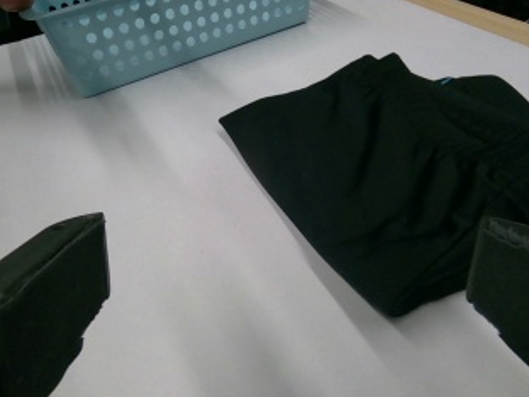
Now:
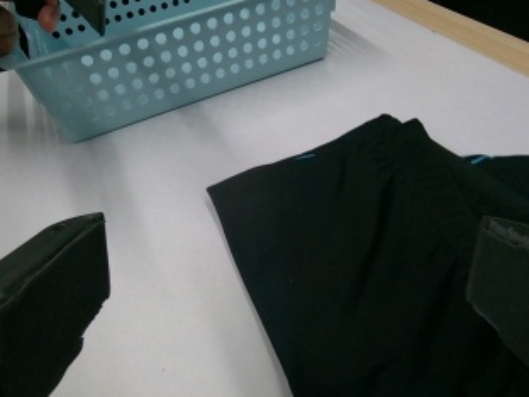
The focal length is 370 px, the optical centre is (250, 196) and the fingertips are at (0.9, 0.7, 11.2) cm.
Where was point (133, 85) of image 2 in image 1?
[140, 41]
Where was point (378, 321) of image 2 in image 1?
[378, 194]
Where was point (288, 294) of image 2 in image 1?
[301, 186]
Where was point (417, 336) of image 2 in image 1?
[410, 199]
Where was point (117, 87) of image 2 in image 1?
[127, 42]
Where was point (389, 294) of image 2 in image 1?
[384, 177]
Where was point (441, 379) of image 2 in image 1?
[432, 220]
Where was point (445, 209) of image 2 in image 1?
[423, 116]
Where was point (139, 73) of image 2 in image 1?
[146, 30]
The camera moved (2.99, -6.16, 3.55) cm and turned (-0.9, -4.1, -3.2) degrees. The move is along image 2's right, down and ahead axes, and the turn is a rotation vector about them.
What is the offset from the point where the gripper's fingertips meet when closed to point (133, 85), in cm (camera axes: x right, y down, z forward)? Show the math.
Same point in image 1: (140, 41)
Lens distortion: small
Corrected for the turn = (140, 41) rotated by (0.9, 4.1, 3.2) degrees = (176, 32)
Disparity in y = 32 - 85 = -53 px
Pixels from centre = 32 - 196 = -164 px
Depth = (focal length * move down - pixels from centre * move ahead) / disparity = (370 * (-6.16) - (-164) * 3.55) / (-53) = (-2279.2 - (-582.2)) / (-53) = -1697 / (-53) = 32.0 cm
Right of the camera = (x - centre x) * depth / focal length = (133 - 250) * 32.0 / 370 = -10.1 cm
Down from the camera = (y - centre y) * depth / focal length = (85 - 196) * 32.0 / 370 = -9.6 cm
Offset = (right, down, depth) - fingertips = (-10.1, -9.6, 32.0) - (0.9, 0.7, 11.2) = (-11.0, -10.3, 20.8) cm
If I closed now, would that point be between the fingertips? no
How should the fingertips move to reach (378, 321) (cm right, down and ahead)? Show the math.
Same point in image 1: (378, 194)
Lens distortion: small
Corrected for the turn = (378, 194) rotated by (0.9, 4.1, 3.2) degrees = (409, 196)
Disparity in y = 196 - 321 = -125 px
Pixels from centre = 196 - 196 = 0 px
Depth = (focal length * move down - pixels from centre * move ahead) / disparity = (370 * (-6.16) - 0 * 3.55) / (-125) = (-2279.2 - 0) / (-125) = -2279.2 / (-125) = 18.2 cm
Right of the camera = (x - centre x) * depth / focal length = (378 - 250) * 18.2 / 370 = 6.3 cm
Down from the camera = (y - centre y) * depth / focal length = (321 - 196) * 18.2 / 370 = 6.1 cm
Offset = (right, down, depth) - fingertips = (6.3, 6.1, 18.2) - (0.9, 0.7, 11.2) = (5.4, 5.4, 7.0) cm
If I closed now, would that point be between the fingertips? no
